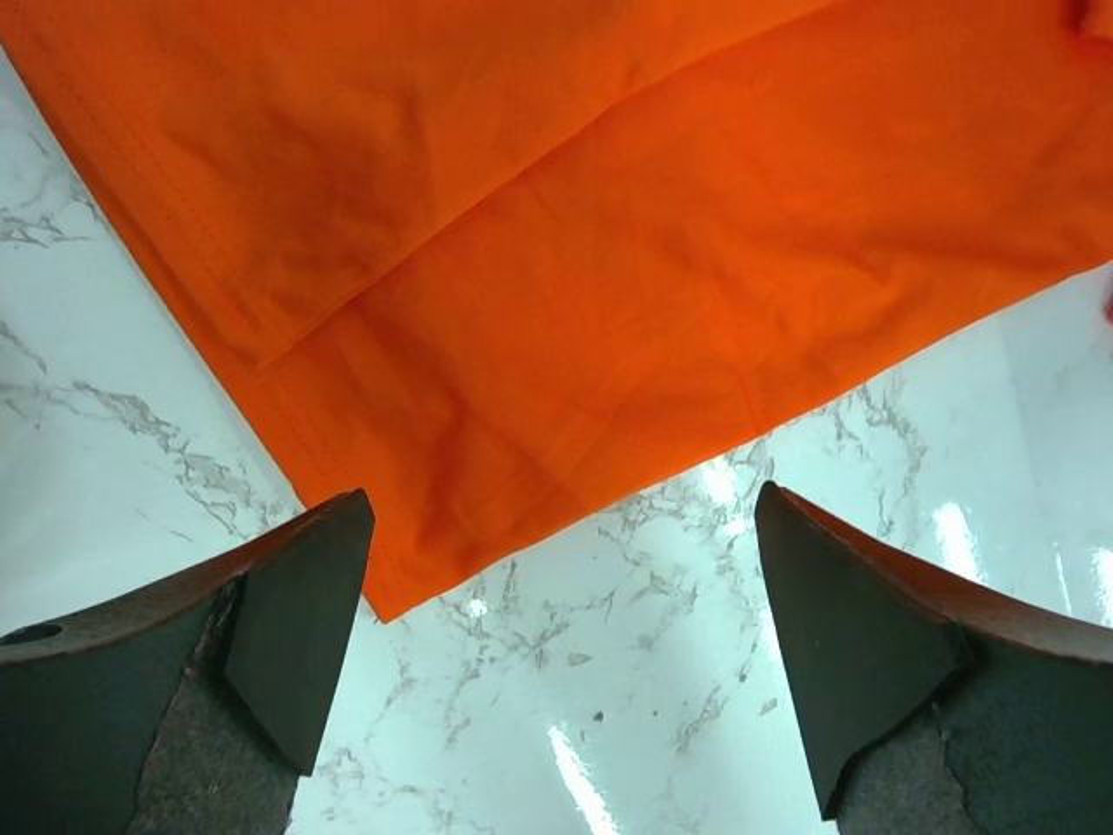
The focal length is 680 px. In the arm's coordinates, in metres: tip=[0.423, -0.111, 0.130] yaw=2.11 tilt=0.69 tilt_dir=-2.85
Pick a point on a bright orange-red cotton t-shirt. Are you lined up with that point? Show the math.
Bright orange-red cotton t-shirt: pixel (505, 260)
Spot straight below the gripper: (503, 409)
Error right in the picture: about 0.001 m
Error up in the picture: about 0.055 m
Picture right, in the arm's axes = (cos(yaw), sin(yaw)) = (cos(2.11), sin(2.11)) = (-0.513, 0.858)
Picture up, in the arm's axes = (-sin(yaw), cos(yaw)) = (-0.858, -0.513)
Move = error right * picture right + error up * picture up = 0.001 * (-0.513, 0.858) + 0.055 * (-0.858, -0.513) = (-0.048, -0.027) m
Target = tip + move = (0.423, -0.111) + (-0.048, -0.027) = (0.375, -0.138) m
Distance to move = sqrt((-0.048)^2 + (-0.027)^2) = 0.055 m
Lined up (within 0.02 m)? 0.055 >= 0.02, so no
